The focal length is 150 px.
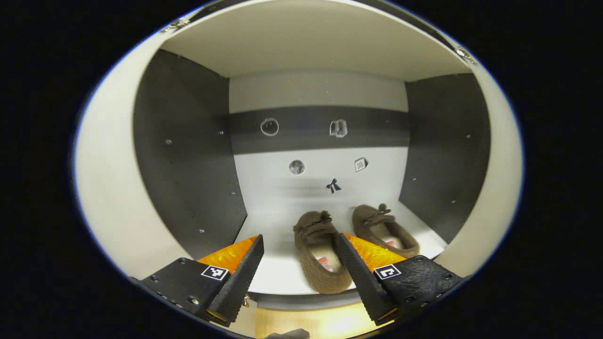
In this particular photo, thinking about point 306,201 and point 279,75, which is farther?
point 306,201

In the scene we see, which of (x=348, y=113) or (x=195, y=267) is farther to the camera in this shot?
(x=348, y=113)

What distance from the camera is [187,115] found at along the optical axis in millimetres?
183

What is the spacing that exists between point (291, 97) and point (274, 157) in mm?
171

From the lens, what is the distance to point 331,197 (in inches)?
16.20

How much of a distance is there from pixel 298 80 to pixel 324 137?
0.17 m

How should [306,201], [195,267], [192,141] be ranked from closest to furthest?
[195,267] < [192,141] < [306,201]

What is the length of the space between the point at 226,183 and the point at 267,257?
20.9 cm

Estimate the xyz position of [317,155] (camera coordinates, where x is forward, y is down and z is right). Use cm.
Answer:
(36.6, -4.6, 4.0)

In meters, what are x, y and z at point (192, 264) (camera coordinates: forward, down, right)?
(0.063, 0.073, -0.075)

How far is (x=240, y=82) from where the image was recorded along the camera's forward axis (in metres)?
0.29

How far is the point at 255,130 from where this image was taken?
33.6cm

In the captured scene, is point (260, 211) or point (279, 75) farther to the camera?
point (260, 211)

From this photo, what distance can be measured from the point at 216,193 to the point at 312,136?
26.5 cm

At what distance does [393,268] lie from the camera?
0.212ft

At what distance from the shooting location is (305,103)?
32.3 centimetres

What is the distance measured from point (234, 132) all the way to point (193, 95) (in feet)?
0.52

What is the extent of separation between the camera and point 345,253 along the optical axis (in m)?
0.12

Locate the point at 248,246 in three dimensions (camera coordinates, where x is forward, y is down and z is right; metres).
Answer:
(0.121, 0.081, -0.050)

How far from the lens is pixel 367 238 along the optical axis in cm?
22.9

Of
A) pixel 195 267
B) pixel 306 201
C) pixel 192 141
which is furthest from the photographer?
pixel 306 201

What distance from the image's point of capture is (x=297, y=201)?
1.336 ft

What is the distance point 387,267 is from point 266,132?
353 millimetres
